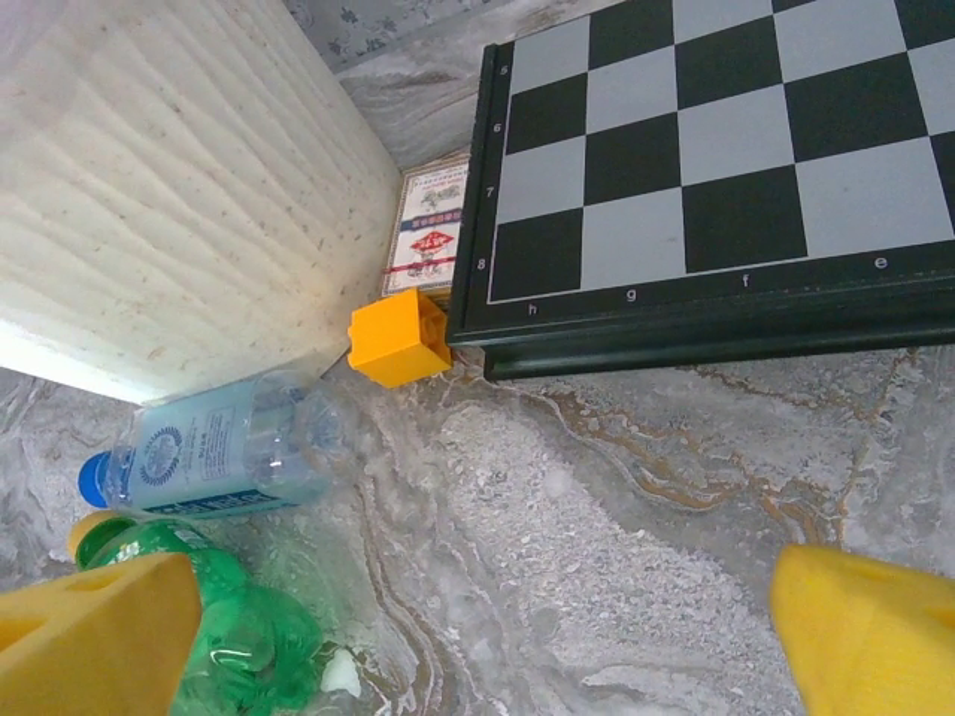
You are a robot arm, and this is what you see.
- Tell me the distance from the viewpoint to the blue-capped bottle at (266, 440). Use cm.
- Approx. 25.2 cm.
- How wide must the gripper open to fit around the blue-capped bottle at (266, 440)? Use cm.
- Approx. 6.1 cm.
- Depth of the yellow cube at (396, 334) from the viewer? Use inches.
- Approx. 10.8 in.
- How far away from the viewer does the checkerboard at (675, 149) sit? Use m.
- Approx. 0.235 m.
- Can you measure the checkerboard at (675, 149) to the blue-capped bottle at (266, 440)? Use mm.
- Approx. 210 mm.
